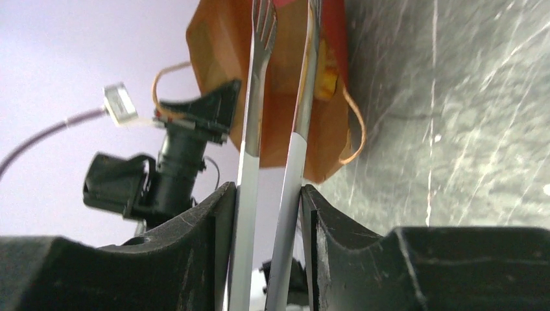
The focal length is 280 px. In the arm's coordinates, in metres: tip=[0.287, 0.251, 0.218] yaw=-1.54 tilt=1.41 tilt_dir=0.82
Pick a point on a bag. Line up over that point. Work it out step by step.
Bag: at (220, 26)
Where the gripper would land: right of the picture
Offset right in the picture ≈ -0.245 m
Offset up in the picture ≈ 0.164 m
Picture right, in the arm's axes = (cos(yaw), sin(yaw)) = (cos(-1.54), sin(-1.54)) = (0.031, -1.000)
Picture up, in the arm's axes = (-sin(yaw), cos(yaw)) = (1.000, 0.031)
Move = offset right × picture right + offset up × picture up = -0.245 × (0.031, -1.000) + 0.164 × (1.000, 0.031) = (0.156, 0.250) m
Goal = tip + move = (0.287, 0.251) + (0.156, 0.250) = (0.443, 0.501) m
Length of the move = √(0.156² + 0.250²) = 0.295 m
Already lined up (within 0.02 m)? 0.295 ≥ 0.02, so no
